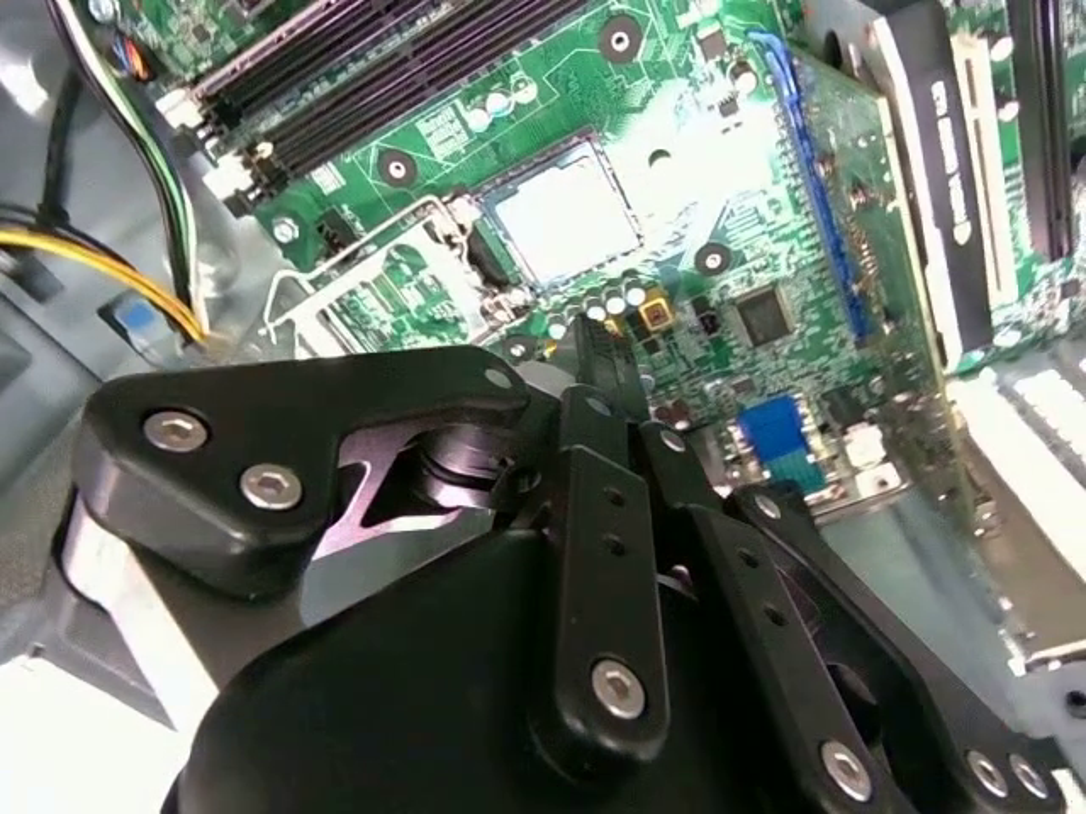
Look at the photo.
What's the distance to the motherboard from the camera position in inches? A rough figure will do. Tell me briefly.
Measured from the camera, the motherboard is 8 inches away.

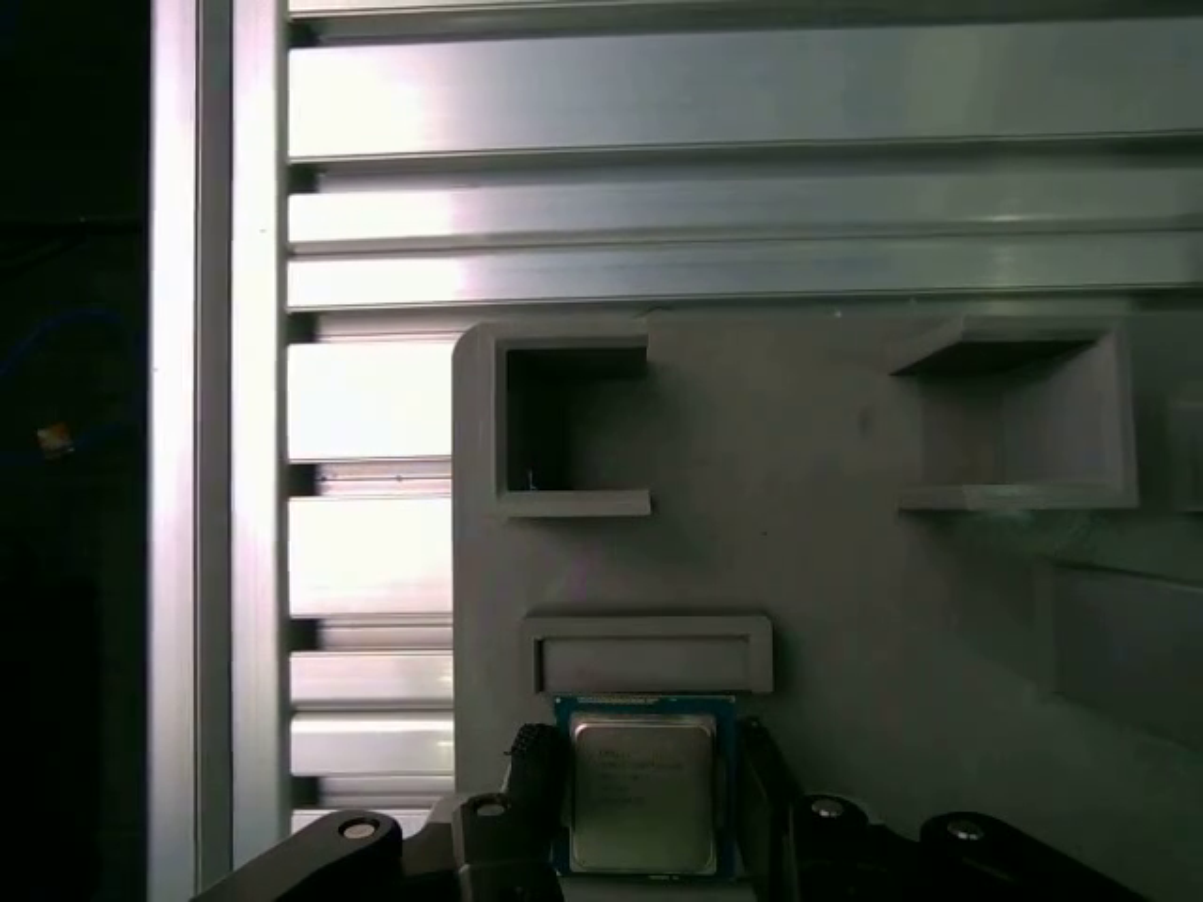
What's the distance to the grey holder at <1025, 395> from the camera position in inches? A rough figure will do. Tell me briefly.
Measured from the camera, the grey holder at <1025, 395> is 7 inches away.

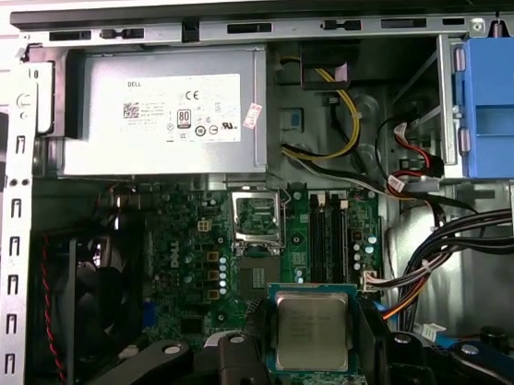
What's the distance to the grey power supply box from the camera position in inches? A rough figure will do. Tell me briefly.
Measured from the camera, the grey power supply box is 9 inches away.

